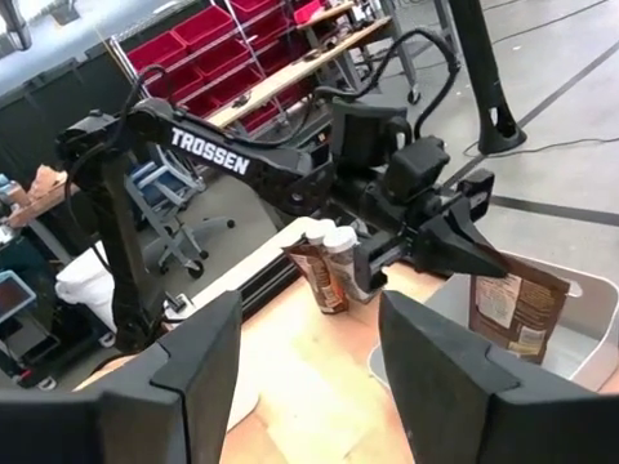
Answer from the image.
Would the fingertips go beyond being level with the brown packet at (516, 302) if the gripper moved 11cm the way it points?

No

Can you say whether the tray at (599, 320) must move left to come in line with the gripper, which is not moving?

Yes

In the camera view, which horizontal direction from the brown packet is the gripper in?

Left

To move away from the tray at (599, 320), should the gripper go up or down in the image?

Up

